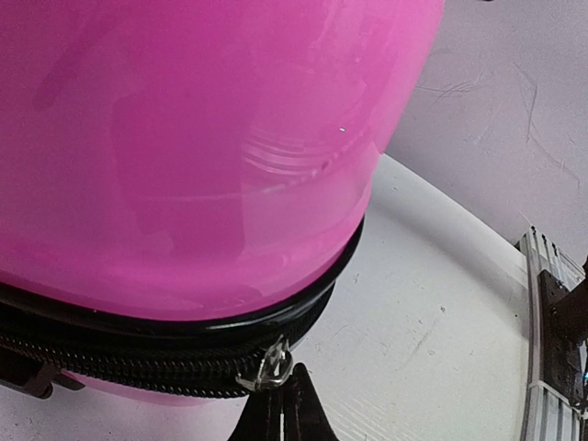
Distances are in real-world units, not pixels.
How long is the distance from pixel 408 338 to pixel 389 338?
0.75 inches

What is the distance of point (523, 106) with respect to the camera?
1.126 feet

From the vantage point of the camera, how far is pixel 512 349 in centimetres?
24.5

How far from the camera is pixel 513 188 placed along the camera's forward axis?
39.9 cm

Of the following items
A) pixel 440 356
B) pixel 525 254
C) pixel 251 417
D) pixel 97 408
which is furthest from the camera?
pixel 525 254

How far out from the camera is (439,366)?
21.6cm

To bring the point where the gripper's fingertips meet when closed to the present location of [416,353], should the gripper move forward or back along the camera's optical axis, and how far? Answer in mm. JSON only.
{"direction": "forward", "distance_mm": 127}

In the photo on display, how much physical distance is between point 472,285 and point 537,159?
0.790 ft

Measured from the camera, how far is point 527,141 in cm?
35.8

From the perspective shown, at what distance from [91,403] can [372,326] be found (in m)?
0.204

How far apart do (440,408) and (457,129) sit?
0.385m

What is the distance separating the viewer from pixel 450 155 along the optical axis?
17.17 inches

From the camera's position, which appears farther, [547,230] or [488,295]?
[547,230]

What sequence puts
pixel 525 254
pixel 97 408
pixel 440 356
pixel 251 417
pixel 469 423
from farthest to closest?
pixel 525 254, pixel 440 356, pixel 469 423, pixel 97 408, pixel 251 417

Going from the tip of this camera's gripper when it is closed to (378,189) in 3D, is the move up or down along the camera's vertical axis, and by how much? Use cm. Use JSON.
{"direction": "up", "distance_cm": 8.5}

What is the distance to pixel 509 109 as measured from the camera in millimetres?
357

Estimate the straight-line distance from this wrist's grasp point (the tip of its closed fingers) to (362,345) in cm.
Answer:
14.2

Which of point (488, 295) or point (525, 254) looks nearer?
point (488, 295)

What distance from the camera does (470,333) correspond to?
249mm

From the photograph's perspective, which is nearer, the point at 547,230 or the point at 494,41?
the point at 494,41

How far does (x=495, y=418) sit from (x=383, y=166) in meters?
0.346

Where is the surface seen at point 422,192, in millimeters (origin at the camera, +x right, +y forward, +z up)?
(190, 412, 33)

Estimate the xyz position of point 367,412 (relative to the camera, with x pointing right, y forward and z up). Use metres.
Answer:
(0.054, 0.176, -0.131)

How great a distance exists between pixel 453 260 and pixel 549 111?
0.274 m

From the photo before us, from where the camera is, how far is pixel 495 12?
0.306 meters

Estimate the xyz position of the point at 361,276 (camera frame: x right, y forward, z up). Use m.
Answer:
(0.066, 0.267, -0.053)

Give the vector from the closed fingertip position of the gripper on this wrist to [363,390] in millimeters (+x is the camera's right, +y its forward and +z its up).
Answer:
(54, 95, -67)
